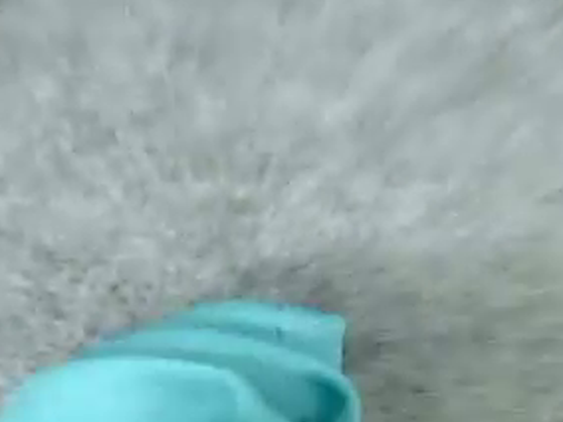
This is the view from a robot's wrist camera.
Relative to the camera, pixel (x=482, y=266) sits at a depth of 5.5 inches.
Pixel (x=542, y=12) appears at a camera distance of 5.0 inches.
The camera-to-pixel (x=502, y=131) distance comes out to 5.2 inches.
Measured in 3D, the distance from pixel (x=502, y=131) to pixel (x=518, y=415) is 1.9 inches.
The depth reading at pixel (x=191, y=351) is 5.2 inches.
